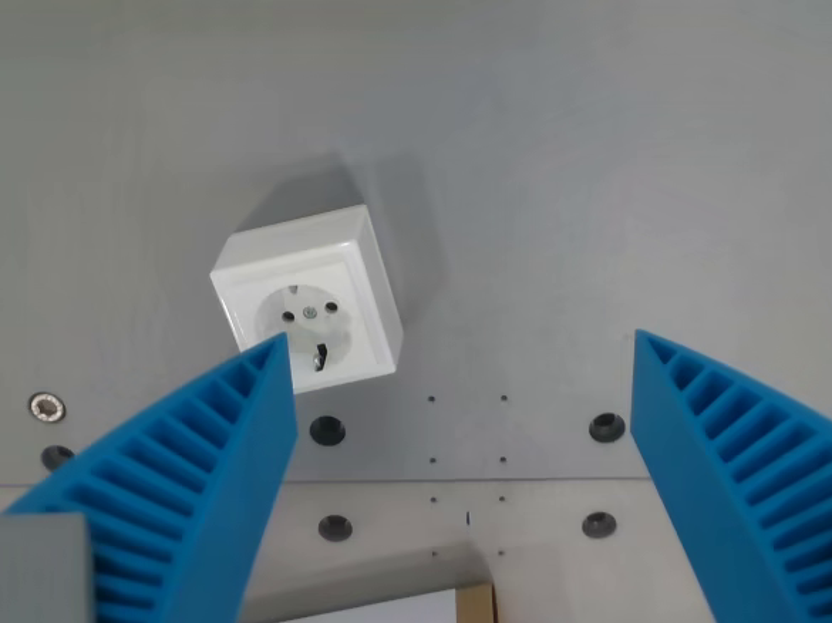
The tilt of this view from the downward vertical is 24°.
